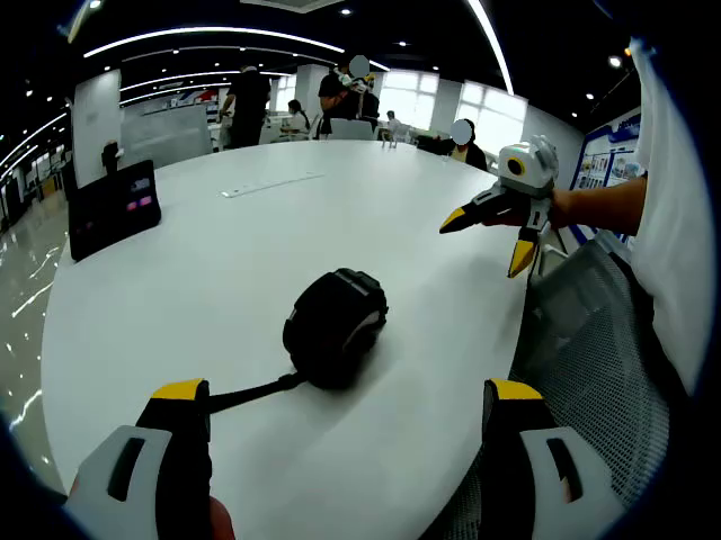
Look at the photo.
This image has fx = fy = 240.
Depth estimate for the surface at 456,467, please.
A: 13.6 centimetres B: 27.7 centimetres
A
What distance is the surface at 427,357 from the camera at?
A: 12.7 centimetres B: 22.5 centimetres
B
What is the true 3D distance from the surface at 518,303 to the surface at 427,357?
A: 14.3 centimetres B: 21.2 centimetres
B
